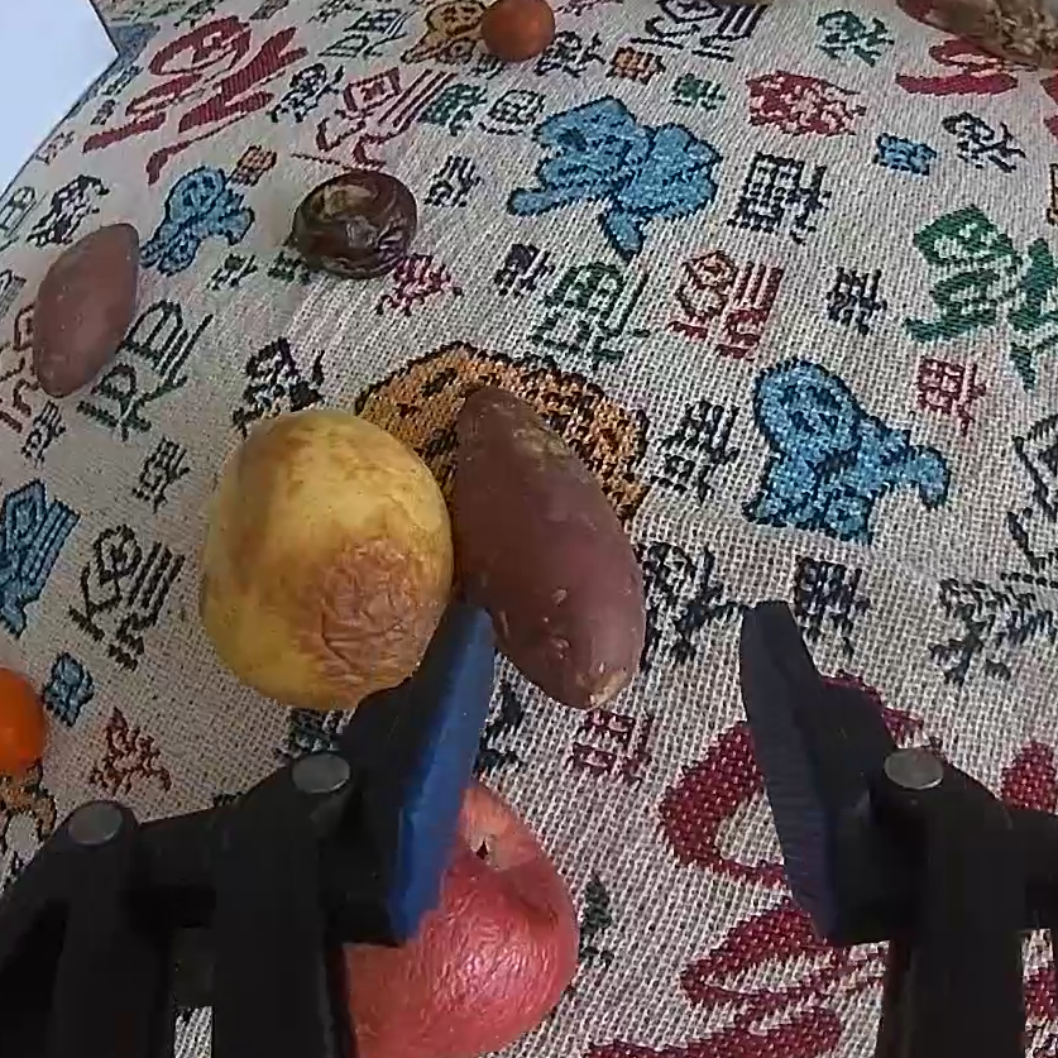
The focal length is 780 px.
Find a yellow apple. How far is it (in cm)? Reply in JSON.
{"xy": [329, 555], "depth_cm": 14.5}
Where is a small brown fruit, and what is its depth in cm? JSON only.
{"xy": [520, 27], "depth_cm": 28.9}
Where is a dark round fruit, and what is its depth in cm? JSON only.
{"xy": [353, 224], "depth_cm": 23.8}
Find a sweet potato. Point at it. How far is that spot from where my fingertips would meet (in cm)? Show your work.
Where the fingertips would meet: at (618, 640), depth ≈ 12.9 cm
Sweet potato: at (550, 541), depth ≈ 16.3 cm
Ahead = object depth - fingertip depth = 16.3 - 12.9 = 3.4 cm
Right of the fingertips ≈ -1.4 cm
Down from the fingertips ≈ -1.2 cm
Total distance = √(ahead² + right² + down²) = √(3.4² + (-1.4)² + (-1.2)²) = 3.9 cm
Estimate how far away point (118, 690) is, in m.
0.186
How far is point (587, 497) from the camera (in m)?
0.175
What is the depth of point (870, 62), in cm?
29.4
